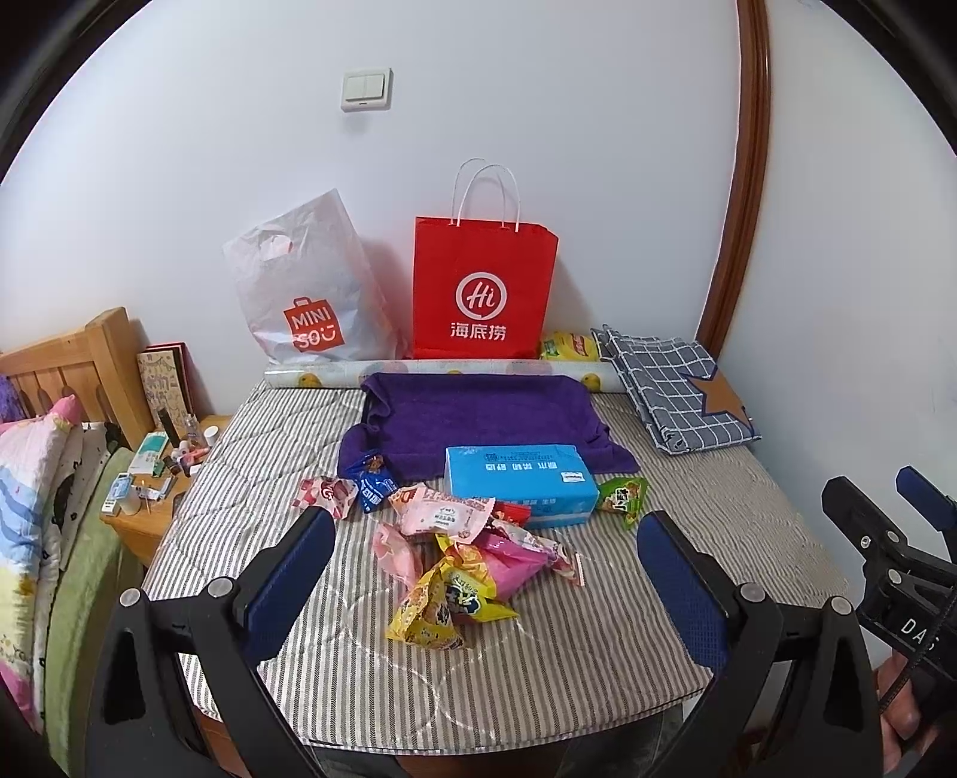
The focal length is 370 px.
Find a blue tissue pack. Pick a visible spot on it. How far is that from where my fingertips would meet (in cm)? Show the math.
Where the fingertips would meet: at (485, 503), depth ≈ 13.1 cm
Blue tissue pack: at (519, 483), depth ≈ 36.8 cm
Forward = object depth − fingertip depth = 36.8 − 13.1 = 23.7 cm
Right of the fingertips ≈ 3.4 cm
Down from the fingertips ≈ 4.3 cm
Total distance = √(forward² + right² + down²) = √(23.7² + 3.4² + 4.3²) = 24.3 cm
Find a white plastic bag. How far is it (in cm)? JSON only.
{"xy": [308, 294], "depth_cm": 51.0}
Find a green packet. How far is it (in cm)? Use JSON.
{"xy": [625, 497], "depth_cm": 38.7}
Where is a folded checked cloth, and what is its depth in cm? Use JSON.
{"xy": [676, 389], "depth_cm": 63.1}
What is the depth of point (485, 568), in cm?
28.8
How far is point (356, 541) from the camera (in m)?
0.349
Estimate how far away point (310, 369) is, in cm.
56.4
